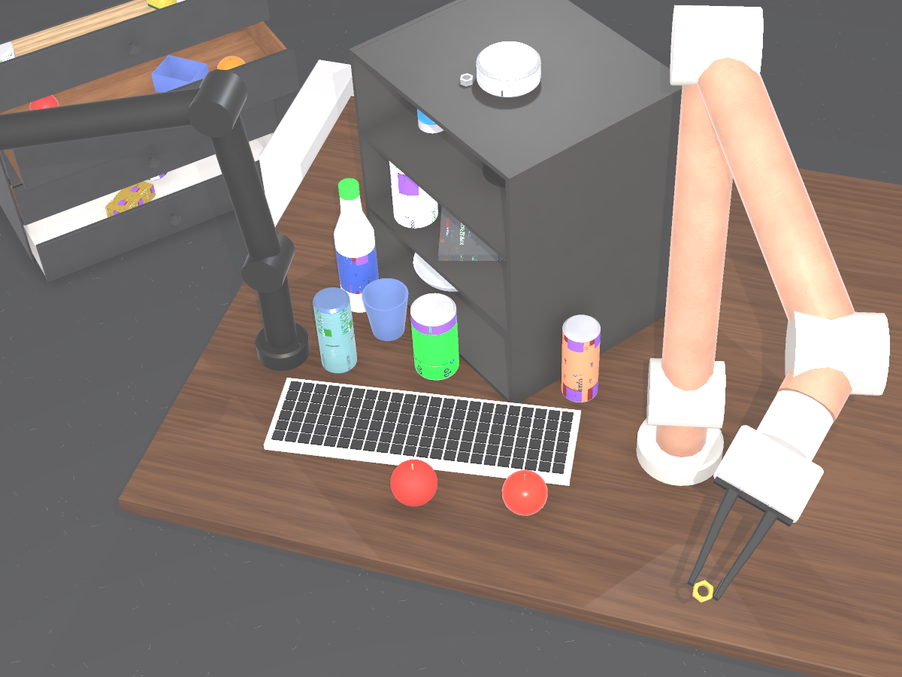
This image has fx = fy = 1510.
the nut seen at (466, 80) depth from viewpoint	2.01 m.
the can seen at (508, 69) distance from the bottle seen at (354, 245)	0.40 m.
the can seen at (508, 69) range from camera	1.98 m.
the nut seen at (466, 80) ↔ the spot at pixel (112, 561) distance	1.61 m.
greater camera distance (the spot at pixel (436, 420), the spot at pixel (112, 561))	The spot at pixel (112, 561).
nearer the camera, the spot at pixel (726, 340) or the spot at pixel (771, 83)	The spot at pixel (726, 340).
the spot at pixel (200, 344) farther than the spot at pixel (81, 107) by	1.67 m.
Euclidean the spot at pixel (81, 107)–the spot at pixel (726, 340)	0.99 m.
